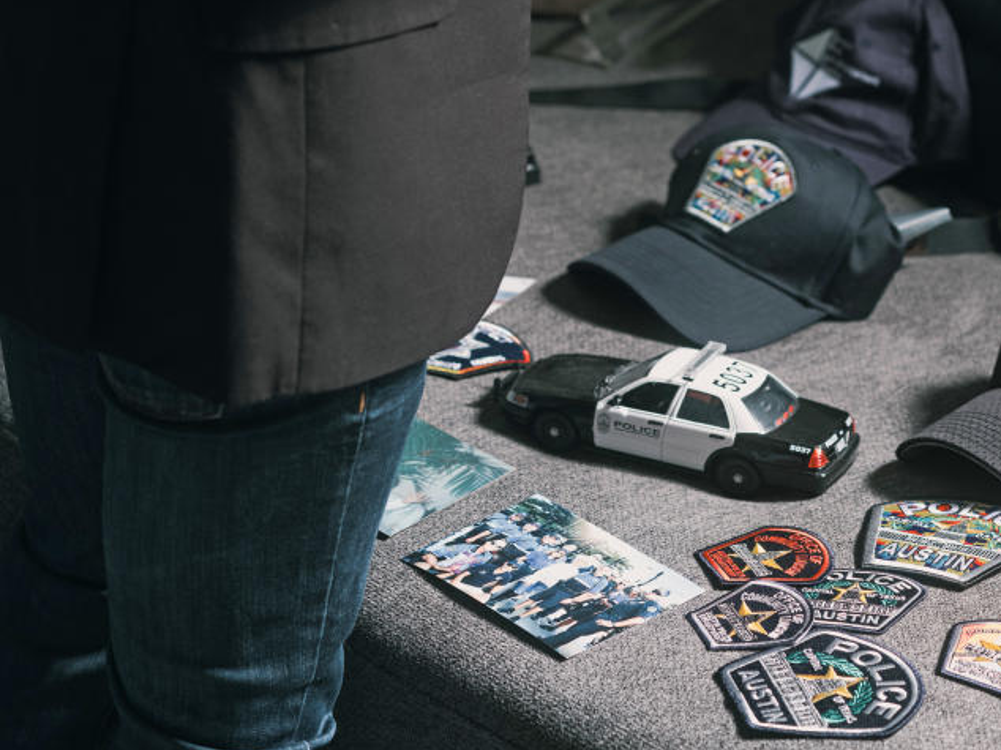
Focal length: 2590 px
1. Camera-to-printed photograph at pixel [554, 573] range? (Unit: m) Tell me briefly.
1.36 m from the camera.
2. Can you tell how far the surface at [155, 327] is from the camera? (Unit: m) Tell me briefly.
About 1.08 m.
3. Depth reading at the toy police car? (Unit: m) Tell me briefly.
It's 1.45 m away.
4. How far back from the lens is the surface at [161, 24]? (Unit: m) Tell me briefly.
Close to 1.06 m.
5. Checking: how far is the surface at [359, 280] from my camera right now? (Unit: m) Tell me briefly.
The depth is 1.09 m.
